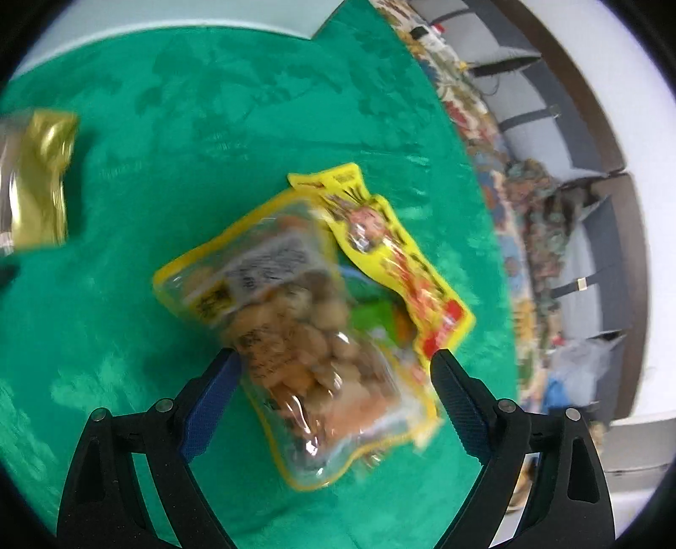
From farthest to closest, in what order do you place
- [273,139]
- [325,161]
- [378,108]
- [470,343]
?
[470,343], [378,108], [325,161], [273,139]

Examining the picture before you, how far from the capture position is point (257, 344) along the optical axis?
0.105 metres

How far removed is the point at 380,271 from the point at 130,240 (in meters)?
0.147

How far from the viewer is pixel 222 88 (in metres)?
0.138

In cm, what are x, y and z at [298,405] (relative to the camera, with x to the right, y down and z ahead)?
(-1.5, 5.4, 10.1)

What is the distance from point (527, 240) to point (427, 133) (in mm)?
616

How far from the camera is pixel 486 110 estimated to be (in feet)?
2.339

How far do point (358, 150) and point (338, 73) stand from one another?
102mm

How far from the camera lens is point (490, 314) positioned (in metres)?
0.287

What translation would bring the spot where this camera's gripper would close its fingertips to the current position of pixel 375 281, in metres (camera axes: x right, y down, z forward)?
(0.025, -0.035, 0.032)

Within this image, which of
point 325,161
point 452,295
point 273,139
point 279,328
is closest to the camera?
point 279,328

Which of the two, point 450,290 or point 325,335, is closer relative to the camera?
point 325,335

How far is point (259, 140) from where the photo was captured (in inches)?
5.94

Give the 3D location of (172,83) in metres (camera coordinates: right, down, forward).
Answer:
(-0.114, -0.138, 0.117)

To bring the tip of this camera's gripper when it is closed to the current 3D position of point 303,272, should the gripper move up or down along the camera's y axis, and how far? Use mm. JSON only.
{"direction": "up", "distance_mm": 39}

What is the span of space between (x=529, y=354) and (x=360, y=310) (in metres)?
0.749

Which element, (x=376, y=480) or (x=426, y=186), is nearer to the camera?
(x=376, y=480)

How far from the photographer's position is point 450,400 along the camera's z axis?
0.088 m

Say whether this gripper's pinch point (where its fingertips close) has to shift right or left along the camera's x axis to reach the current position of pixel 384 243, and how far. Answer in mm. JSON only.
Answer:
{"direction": "right", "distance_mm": 32}

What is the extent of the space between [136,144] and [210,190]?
61mm

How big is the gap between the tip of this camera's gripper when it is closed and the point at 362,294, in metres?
0.043

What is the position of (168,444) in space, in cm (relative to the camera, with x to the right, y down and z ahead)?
(-4.5, 4.5, 4.9)

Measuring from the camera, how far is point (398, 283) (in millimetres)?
166

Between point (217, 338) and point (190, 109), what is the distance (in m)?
0.146

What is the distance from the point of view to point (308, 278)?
0.114 metres

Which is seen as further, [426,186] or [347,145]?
[426,186]

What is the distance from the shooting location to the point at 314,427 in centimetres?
10.2
